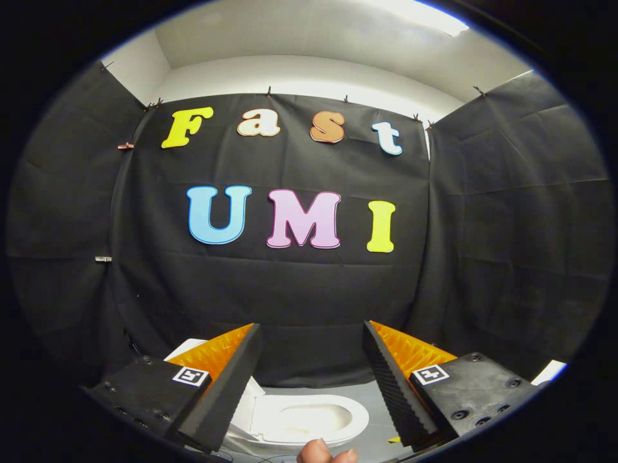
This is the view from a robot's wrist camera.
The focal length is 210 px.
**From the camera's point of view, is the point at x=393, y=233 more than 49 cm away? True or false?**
true

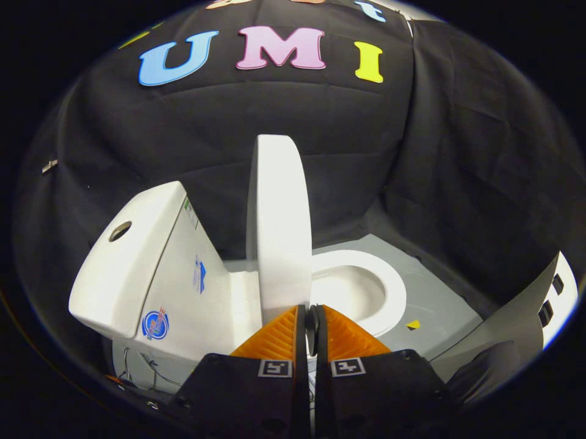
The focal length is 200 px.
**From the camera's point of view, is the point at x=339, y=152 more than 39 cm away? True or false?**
true

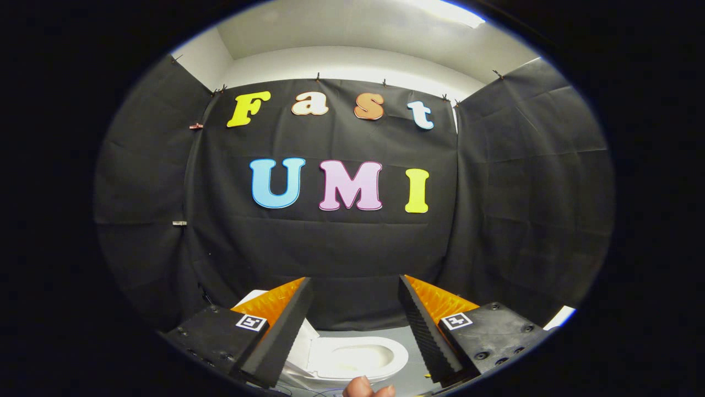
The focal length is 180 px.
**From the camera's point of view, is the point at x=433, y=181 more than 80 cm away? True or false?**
true

